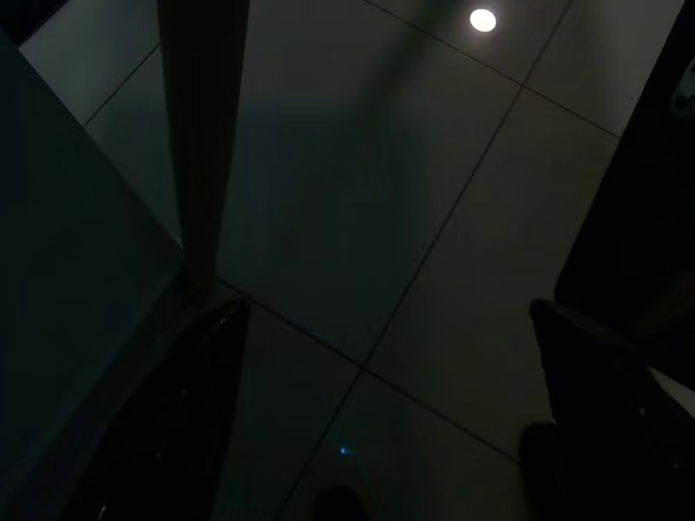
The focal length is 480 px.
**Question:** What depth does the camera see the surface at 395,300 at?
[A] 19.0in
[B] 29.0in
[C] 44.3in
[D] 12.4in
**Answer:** [B] 29.0in

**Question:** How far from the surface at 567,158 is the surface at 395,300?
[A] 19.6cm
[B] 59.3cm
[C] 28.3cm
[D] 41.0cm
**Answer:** [D] 41.0cm

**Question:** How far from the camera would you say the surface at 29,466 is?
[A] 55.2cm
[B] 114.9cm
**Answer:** [A] 55.2cm

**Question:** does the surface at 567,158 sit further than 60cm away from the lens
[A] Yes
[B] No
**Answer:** [A] Yes

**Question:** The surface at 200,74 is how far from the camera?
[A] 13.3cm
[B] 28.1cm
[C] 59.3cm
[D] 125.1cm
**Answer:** [B] 28.1cm

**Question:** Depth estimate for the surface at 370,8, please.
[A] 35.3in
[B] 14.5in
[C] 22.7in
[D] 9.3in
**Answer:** [A] 35.3in

